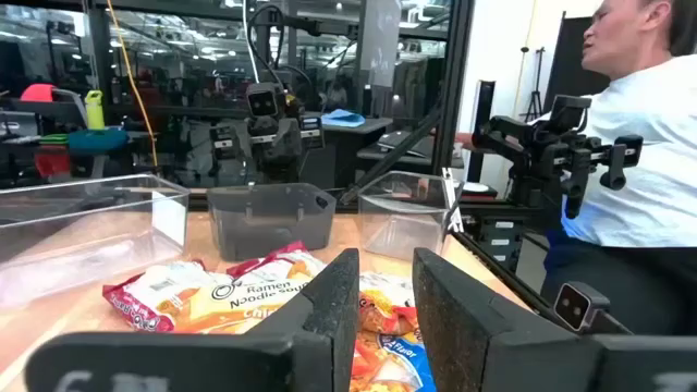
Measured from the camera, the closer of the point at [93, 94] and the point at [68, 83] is the point at [93, 94].
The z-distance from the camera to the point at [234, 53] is 3.34m.
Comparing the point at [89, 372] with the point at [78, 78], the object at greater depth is the point at [78, 78].
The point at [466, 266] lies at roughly 0.58m from the camera.
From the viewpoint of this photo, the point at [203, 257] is 0.55m away.
